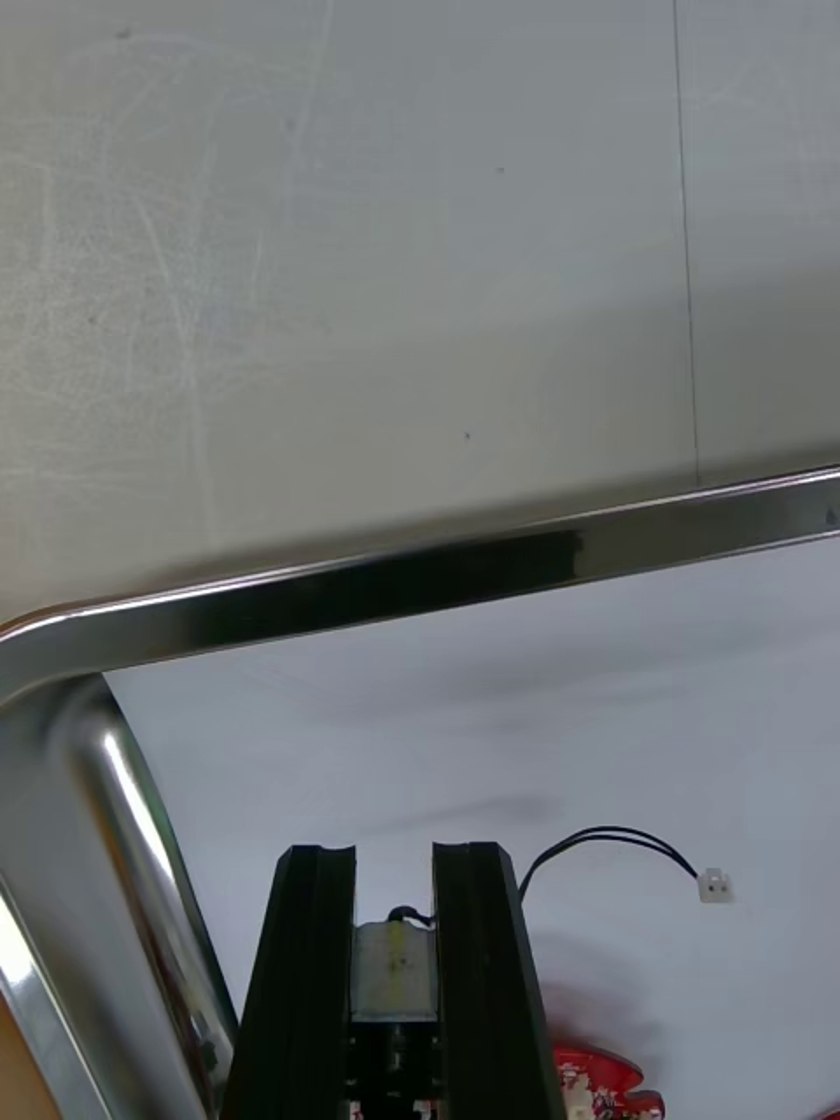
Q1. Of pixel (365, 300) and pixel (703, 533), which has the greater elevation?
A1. pixel (703, 533)

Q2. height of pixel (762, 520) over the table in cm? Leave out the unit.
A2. 2.9

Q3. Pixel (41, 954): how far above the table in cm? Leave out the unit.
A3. 2.8

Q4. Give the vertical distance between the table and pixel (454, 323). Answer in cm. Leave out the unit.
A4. 0.0

